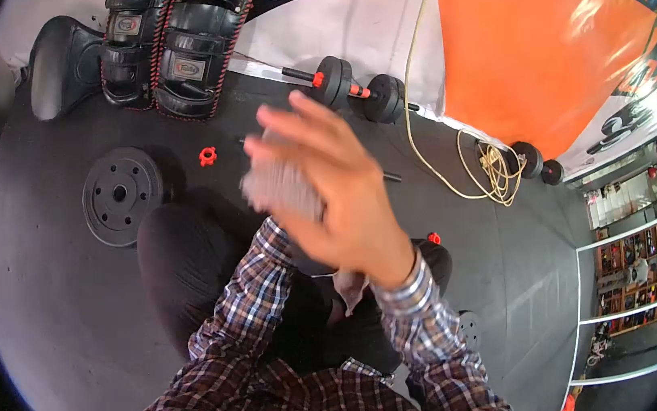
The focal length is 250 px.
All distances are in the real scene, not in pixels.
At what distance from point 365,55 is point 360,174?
2.242ft

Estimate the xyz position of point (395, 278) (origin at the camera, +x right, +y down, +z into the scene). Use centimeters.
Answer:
(5.7, 6.4, 20.3)

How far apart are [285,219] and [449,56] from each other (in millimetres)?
833

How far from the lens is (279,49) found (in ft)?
2.103

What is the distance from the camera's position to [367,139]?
0.890 metres

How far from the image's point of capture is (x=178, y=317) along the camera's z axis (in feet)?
1.021

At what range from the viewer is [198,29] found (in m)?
0.379

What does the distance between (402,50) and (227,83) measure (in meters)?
0.560

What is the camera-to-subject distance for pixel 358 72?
760mm

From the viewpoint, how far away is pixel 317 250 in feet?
0.596

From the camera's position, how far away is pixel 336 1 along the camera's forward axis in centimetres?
47.7

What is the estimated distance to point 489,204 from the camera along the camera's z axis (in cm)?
105.2

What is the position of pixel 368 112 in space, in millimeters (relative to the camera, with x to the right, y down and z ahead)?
(137, -321, 811)

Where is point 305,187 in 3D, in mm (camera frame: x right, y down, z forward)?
(-15, -12, 165)

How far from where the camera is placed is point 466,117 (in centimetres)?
107.9

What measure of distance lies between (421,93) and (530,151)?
0.967 meters
